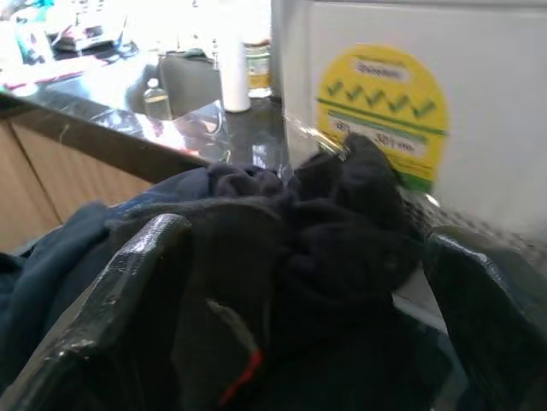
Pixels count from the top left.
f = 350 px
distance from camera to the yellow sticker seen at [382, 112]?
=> 7.9 in
